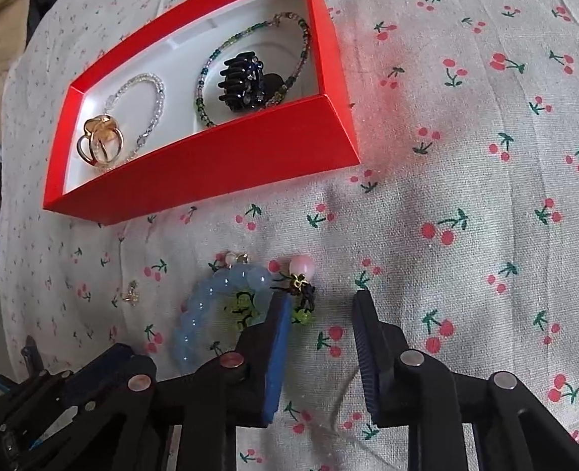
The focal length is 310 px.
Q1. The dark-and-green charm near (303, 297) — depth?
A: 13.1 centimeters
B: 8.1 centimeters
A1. A

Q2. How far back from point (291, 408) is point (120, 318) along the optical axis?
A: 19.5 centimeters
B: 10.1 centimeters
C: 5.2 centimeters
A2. C

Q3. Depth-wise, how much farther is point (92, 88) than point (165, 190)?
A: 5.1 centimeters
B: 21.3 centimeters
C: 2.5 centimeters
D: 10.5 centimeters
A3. C

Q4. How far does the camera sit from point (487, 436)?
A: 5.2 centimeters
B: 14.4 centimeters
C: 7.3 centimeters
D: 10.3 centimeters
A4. A

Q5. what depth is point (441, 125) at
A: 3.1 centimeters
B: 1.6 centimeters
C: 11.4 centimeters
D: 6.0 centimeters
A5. C

